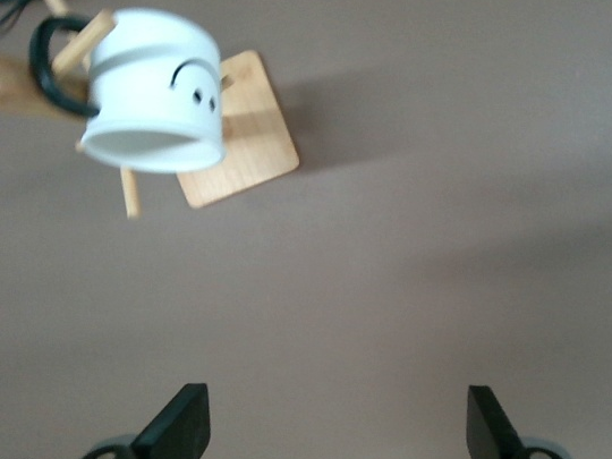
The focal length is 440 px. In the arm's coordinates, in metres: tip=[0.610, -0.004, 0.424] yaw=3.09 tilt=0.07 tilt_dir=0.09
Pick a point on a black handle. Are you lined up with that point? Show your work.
Black handle: at (71, 23)
Where the gripper would land: (381, 257)
Error right in the picture ≈ -0.172 m
Error up in the picture ≈ 0.187 m
Picture right, in the arm's axes = (cos(yaw), sin(yaw)) = (cos(3.09), sin(3.09)) = (-0.999, 0.052)
Picture up, in the arm's axes = (-sin(yaw), cos(yaw)) = (-0.052, -0.999)
Move = error right · picture right + error up · picture up = -0.172 · (-0.999, 0.052) + 0.187 · (-0.052, -0.999) = (0.162, -0.196) m
Target = tip + move = (0.610, -0.004) + (0.162, -0.196) = (0.772, -0.200) m
Length of the move = √(0.162² + (-0.196)²) = 0.254 m
Lined up (within 0.02 m)? 0.254 ≥ 0.02, so no
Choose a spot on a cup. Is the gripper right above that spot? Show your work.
Cup: at (152, 110)
Where the gripper would land: (381, 257)
Error right in the picture ≈ -0.128 m
Error up in the picture ≈ 0.136 m
Picture right, in the arm's axes = (cos(yaw), sin(yaw)) = (cos(3.09), sin(3.09)) = (-0.999, 0.052)
Picture up, in the arm's axes = (-sin(yaw), cos(yaw)) = (-0.052, -0.999)
Move = error right · picture right + error up · picture up = -0.128 · (-0.999, 0.052) + 0.136 · (-0.052, -0.999) = (0.121, -0.143) m
Target = tip + move = (0.610, -0.004) + (0.121, -0.143) = (0.731, -0.147) m
Length of the move = √(0.121² + (-0.143)²) = 0.187 m
Lined up (within 0.02 m)? 0.187 ≥ 0.02, so no
